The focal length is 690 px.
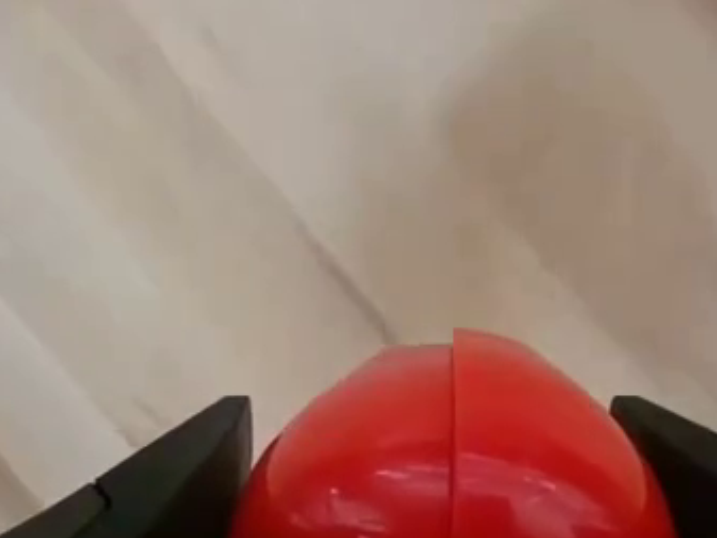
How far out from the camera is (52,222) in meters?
0.227

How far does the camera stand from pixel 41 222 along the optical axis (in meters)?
0.228

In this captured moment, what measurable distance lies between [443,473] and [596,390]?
0.145m

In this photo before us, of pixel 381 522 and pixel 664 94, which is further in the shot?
pixel 664 94

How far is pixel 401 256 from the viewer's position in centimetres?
20.8

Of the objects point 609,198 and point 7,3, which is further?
point 7,3

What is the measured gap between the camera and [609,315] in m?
0.200

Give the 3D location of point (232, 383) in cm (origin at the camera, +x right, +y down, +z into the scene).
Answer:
(-4.0, 3.7, 22.3)

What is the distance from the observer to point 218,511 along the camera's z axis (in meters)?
0.082

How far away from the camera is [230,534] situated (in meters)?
0.085

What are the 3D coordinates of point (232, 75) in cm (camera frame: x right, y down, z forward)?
(-3.7, -5.8, 21.1)

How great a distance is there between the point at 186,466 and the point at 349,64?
0.497 feet

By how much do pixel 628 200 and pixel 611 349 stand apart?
0.043 metres

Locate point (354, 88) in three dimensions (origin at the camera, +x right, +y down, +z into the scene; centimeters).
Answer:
(-0.1, -5.2, 20.5)

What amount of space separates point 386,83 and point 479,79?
0.088 ft

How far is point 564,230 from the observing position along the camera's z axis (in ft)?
0.653

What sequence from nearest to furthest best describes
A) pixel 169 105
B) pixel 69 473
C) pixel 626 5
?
pixel 626 5, pixel 169 105, pixel 69 473

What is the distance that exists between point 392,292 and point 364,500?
139 mm

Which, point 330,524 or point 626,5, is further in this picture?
point 626,5

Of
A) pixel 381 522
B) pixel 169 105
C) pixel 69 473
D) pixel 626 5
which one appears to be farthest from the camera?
pixel 69 473

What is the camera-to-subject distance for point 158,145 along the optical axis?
0.714ft

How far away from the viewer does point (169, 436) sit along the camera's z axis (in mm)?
86

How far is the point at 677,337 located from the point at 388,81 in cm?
11.2
